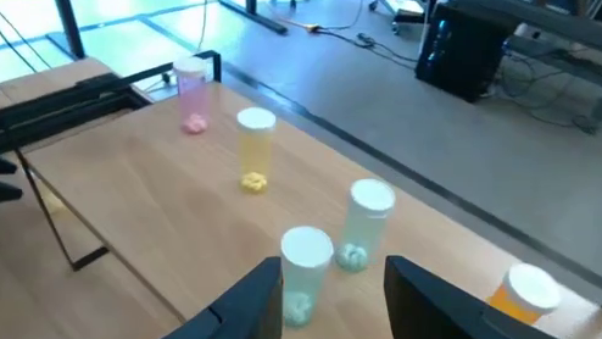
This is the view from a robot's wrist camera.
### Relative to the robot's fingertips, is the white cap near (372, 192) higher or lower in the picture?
Higher

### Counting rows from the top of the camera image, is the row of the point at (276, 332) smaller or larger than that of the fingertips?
Larger

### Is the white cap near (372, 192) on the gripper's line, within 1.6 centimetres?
No

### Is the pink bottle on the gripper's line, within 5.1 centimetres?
No

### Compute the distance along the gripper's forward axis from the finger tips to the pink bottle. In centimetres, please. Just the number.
23.5

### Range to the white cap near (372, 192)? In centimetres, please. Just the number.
23.1

